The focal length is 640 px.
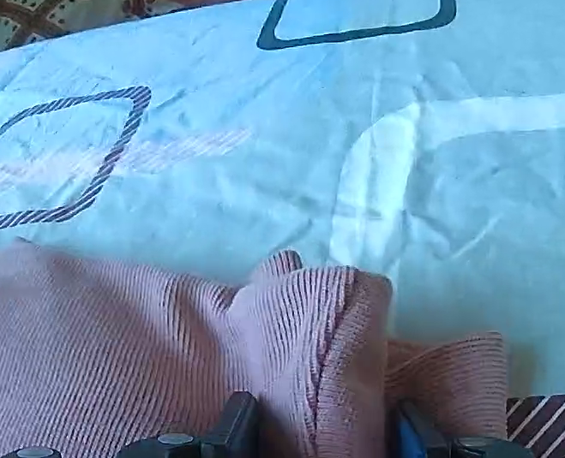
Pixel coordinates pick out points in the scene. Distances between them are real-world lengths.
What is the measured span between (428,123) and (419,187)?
0.037m

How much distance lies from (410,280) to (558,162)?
0.074m

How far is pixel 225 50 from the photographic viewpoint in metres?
0.341

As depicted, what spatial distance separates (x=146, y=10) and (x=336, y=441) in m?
1.088

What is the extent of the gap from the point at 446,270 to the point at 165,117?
0.560 ft

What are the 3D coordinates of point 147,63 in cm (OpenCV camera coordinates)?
(-7.8, -9.6, 35.8)

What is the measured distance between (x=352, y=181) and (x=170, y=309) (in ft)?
0.324

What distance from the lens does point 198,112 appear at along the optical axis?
0.987 feet

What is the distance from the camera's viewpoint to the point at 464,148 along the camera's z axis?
0.231m

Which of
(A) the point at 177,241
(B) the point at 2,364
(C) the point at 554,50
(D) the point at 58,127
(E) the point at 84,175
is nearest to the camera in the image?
(B) the point at 2,364

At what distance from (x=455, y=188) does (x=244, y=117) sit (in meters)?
0.110

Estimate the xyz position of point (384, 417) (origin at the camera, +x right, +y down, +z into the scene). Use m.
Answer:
(0.021, 0.039, 0.126)

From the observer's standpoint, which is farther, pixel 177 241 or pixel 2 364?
pixel 177 241

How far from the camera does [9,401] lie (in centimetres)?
14.0

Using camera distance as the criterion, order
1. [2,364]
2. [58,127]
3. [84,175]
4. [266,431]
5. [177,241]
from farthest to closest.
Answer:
[58,127], [84,175], [177,241], [2,364], [266,431]

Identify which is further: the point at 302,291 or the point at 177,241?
the point at 177,241

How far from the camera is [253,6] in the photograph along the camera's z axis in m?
0.378

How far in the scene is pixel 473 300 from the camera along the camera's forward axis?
18.2 cm

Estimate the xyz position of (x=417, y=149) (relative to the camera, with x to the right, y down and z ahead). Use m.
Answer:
(0.051, -0.030, 0.238)

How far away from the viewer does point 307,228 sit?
22.3cm

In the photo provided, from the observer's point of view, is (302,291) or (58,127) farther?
(58,127)

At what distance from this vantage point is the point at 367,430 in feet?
0.396

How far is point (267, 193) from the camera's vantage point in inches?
9.54
